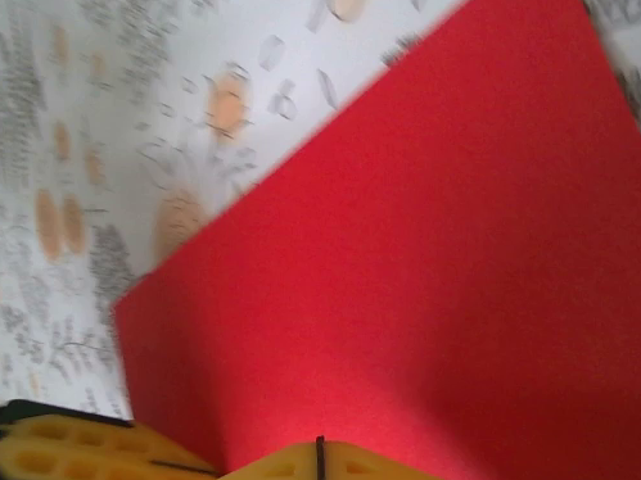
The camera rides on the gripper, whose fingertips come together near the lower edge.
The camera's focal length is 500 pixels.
In the wrist view, how should the gripper be shifted to sit in line with the red paper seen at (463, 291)? right by 3cm / up by 3cm
